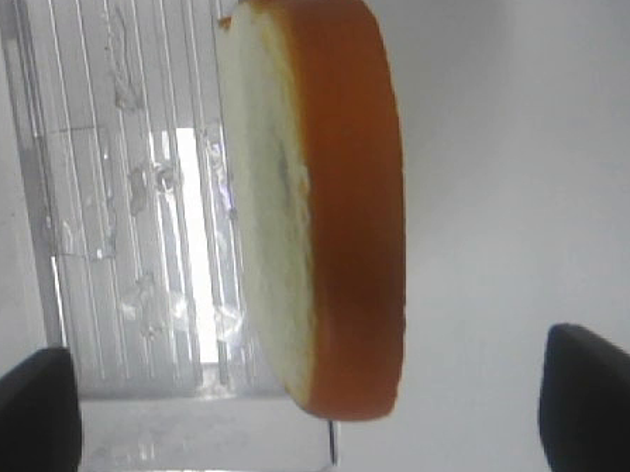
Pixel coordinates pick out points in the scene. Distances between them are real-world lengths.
The distance separating pixel column 219, row 16 and pixel column 224, row 78 is roughly 3.3 cm.
Pixel column 106, row 119 has a depth from the camera of 27.5 cm.
Between pixel column 224, row 78 and pixel column 464, row 362, the object deeper in the scene is pixel column 464, row 362.
Pixel column 439, row 369 sits 28.4 cm from the camera.
The direct distance between pixel column 106, row 119 and pixel column 464, row 362 works out to 17.1 cm.
